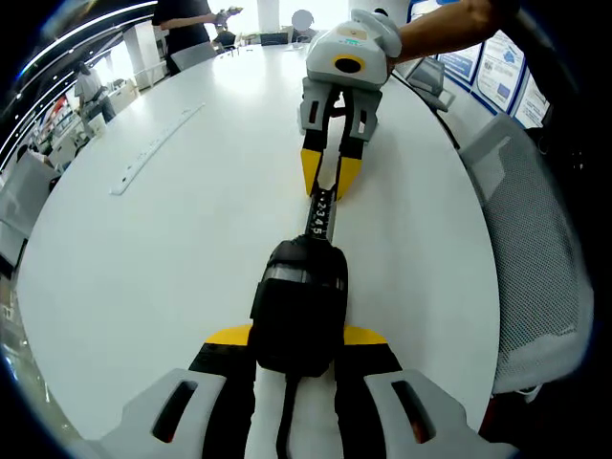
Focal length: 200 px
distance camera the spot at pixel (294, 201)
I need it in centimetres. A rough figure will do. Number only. 23
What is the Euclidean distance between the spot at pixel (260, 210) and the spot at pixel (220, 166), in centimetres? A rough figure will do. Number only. 11
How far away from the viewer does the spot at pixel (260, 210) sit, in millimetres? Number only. 223
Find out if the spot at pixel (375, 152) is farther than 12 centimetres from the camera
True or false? true
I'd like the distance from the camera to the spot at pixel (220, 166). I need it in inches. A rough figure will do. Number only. 10
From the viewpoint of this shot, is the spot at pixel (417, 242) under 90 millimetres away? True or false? false
